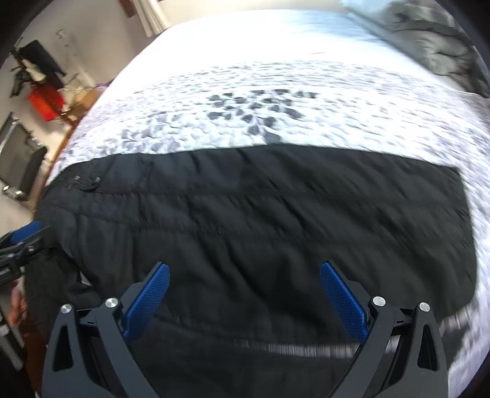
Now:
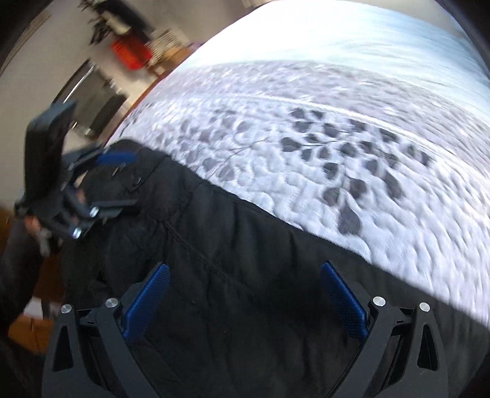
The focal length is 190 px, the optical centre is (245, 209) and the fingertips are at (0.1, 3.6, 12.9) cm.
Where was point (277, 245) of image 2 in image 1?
[230, 158]
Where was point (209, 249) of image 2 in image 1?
[180, 184]
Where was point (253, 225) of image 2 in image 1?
[207, 157]
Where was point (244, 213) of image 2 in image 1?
[199, 153]
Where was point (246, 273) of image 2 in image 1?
[217, 182]
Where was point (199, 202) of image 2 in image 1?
[161, 163]
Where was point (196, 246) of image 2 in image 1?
[169, 187]
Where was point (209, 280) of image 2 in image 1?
[189, 204]
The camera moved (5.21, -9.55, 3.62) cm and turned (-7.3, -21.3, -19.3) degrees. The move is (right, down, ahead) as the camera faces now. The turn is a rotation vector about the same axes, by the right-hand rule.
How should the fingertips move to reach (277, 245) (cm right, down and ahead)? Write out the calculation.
In image 1: (230, 158)
Lens distortion: small
Corrected for the turn = (230, 158) rotated by (7.3, 21.3, 19.3) degrees = (327, 138)
Disparity in y = 138 − 245 = -107 px
Pixels from centre = 138 − 209 = -71 px
Depth = (focal length × move down − pixels from centre × move ahead) / disparity = (190 × (-9.55) − (-71) × 3.62) / (-107) = (-1814.5 − (-257.02)) / (-107) = -1557.48 / (-107) = 14.6 cm
Right of the camera = (x − centre x) × depth / focal length = (277 − 245) × 14.6 / 190 = 2.5 cm
Down from the camera = (y − centre y) × depth / focal length = (245 − 209) × 14.6 / 190 = 2.8 cm
Offset = (right, down, depth) − fingertips = (2.5, 2.8, 14.6) − (0.1, 3.6, 12.9) = (2.4, -0.8, 1.7) cm
Would closing now pinch that exact spot? no
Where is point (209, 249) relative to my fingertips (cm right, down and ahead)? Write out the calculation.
In image 1: (180, 184)
Lens distortion: small
Corrected for the turn = (180, 184) rotated by (7.3, 21.3, 19.3) degrees = (267, 152)
Disparity in y = 152 − 249 = -97 px
Pixels from centre = 152 − 209 = -57 px
Depth = (focal length × move down − pixels from centre × move ahead) / disparity = (190 × (-9.55) − (-57) × 3.62) / (-97) = (-1814.5 − (-206.34)) / (-97) = -1608.16 / (-97) = 16.6 cm
Right of the camera = (x − centre x) × depth / focal length = (209 − 245) × 16.6 / 190 = -3.1 cm
Down from the camera = (y − centre y) × depth / focal length = (249 − 209) × 16.6 / 190 = 3.5 cm
Offset = (right, down, depth) − fingertips = (-3.1, 3.5, 16.6) − (0.1, 3.6, 12.9) = (-3.2, -0.1, 3.7) cm
Would closing now pinch that exact spot? no
